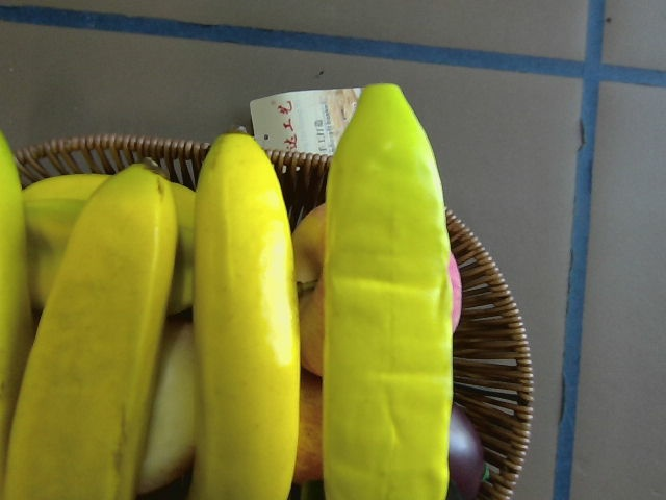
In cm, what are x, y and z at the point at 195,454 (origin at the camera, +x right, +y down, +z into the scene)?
(-5.0, 7.4, 17.2)

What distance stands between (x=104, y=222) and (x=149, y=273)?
23mm

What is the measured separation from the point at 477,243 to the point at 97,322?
0.166m

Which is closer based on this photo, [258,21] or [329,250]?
[329,250]

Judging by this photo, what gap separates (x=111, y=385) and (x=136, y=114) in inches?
6.64

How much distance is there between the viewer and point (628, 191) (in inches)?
11.15

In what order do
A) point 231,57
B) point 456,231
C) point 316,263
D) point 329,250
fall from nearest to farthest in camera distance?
point 329,250, point 316,263, point 456,231, point 231,57

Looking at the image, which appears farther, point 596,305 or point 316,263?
point 596,305

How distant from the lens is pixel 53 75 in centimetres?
26.5

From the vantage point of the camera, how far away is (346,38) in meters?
0.275

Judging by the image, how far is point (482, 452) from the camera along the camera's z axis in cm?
22.5

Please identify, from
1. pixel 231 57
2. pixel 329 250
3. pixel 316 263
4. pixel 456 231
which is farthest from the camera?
pixel 231 57

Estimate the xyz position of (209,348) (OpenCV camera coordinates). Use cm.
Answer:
(-4.3, 3.4, 16.4)

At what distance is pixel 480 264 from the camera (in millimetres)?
234

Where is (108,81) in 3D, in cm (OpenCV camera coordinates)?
(-12.5, -9.3, 26.7)

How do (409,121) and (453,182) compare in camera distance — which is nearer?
(409,121)

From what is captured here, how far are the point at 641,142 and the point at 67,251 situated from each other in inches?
12.00

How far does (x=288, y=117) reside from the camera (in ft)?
0.857

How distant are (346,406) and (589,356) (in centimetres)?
21.6

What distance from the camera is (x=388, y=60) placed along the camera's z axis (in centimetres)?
27.6

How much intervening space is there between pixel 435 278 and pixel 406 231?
0.014m

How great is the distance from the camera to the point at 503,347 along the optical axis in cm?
23.8

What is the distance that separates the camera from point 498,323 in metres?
0.237
